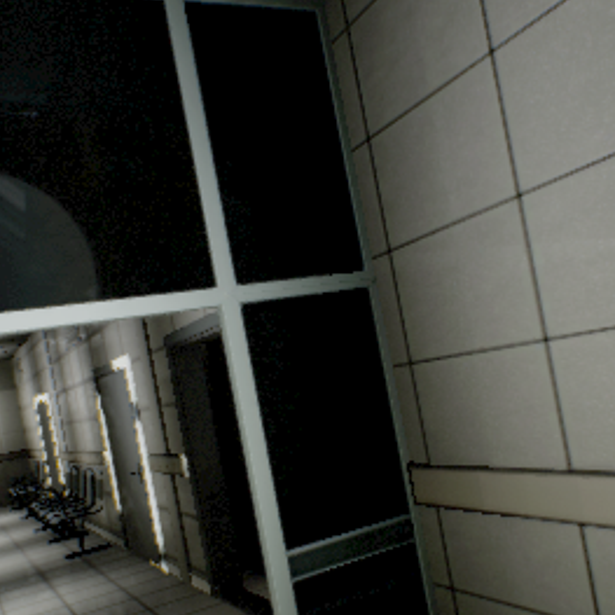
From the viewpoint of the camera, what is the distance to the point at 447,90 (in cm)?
276

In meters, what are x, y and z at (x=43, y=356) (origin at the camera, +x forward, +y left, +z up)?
(12.92, 4.45, -0.89)

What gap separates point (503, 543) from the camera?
2747 millimetres

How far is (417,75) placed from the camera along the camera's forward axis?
9.55ft

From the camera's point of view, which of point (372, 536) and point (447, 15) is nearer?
point (447, 15)

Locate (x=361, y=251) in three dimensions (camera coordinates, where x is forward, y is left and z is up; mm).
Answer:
(3346, -248, 236)

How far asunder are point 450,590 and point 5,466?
16175mm

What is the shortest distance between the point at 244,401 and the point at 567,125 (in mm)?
1552

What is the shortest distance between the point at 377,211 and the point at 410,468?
3.68 ft

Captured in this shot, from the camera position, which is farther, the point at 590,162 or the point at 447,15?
the point at 447,15

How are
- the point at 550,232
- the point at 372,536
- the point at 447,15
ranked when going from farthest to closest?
the point at 372,536
the point at 447,15
the point at 550,232

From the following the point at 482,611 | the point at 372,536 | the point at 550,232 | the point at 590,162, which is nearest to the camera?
the point at 590,162

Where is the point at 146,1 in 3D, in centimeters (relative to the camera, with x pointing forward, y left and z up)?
(311, 63, 120)

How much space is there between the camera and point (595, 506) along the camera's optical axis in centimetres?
227

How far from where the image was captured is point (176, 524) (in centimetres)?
675

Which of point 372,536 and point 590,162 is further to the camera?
point 372,536

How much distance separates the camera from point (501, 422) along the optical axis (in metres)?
2.69

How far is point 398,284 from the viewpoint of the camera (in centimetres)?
318

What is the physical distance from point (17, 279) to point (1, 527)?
40.3 ft

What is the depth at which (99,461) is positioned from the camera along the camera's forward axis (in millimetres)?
9543

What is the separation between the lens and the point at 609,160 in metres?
2.15

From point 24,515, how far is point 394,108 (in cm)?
1375

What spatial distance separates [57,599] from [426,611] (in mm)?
5013
